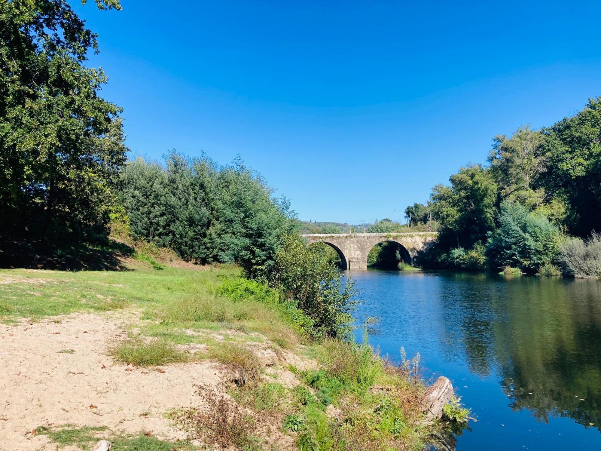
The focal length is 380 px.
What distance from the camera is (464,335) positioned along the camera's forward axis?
1786 cm

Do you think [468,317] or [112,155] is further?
[112,155]

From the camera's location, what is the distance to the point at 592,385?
1167 cm

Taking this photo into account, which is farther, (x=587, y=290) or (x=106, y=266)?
(x=587, y=290)

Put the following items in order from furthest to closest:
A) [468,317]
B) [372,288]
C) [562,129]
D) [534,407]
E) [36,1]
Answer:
[562,129] → [372,288] → [468,317] → [36,1] → [534,407]

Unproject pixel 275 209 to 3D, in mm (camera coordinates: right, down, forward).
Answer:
(-1421, -939, 21891)

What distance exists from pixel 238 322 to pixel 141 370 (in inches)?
207

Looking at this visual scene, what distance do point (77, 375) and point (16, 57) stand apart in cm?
1489

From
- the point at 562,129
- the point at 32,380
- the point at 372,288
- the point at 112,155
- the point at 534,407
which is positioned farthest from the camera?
the point at 562,129

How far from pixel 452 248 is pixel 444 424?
52.1 metres

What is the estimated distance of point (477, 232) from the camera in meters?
55.7

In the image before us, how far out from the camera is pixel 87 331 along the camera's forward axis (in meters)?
9.09

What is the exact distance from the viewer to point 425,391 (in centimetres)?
1027

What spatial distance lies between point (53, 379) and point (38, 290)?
6608 mm

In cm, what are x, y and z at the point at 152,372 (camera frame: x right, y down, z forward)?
(-291, 288, 750)

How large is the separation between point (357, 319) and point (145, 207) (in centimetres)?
2222

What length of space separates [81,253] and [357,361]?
62.8 ft

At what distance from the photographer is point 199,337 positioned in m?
10.0

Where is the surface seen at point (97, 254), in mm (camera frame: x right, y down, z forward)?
(-12899, 1843, 24266)

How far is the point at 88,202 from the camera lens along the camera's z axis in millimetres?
22469

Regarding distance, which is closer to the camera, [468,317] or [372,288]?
[468,317]

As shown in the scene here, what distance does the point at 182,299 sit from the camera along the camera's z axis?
13.3 meters

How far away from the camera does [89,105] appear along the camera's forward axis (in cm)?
1672
